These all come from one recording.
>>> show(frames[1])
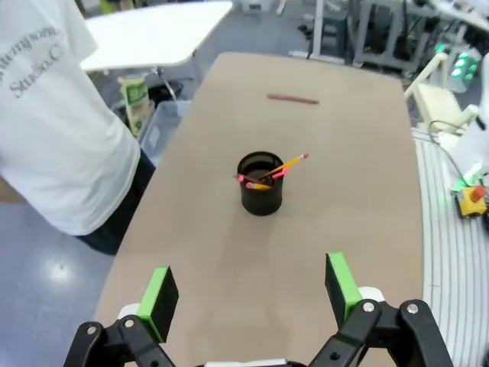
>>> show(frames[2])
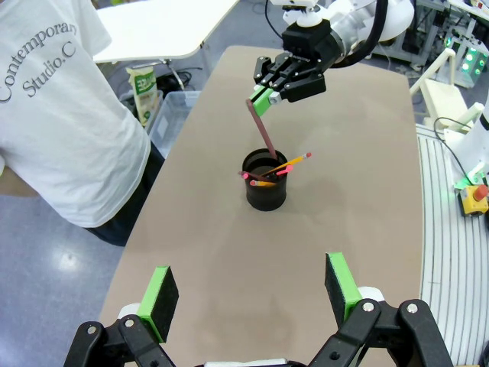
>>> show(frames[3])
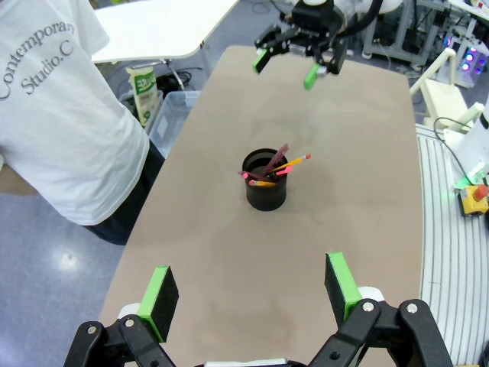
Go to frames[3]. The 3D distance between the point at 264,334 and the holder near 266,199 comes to 25 centimeters.
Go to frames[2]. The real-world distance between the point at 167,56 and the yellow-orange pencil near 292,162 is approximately 68 centimeters.
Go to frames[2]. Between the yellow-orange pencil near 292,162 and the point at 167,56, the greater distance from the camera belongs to the point at 167,56.
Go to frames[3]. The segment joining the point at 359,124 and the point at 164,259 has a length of 55 centimeters.
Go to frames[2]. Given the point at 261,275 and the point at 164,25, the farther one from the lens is the point at 164,25.
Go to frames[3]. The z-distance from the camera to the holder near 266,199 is 52 centimeters.
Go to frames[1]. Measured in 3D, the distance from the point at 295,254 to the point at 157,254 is 26 centimeters.
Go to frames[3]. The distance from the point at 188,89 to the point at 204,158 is 174 centimeters.
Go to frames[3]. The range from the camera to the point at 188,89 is 215 centimeters.
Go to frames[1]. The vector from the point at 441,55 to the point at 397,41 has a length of 144 centimeters.
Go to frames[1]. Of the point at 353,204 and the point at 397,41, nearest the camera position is the point at 353,204.
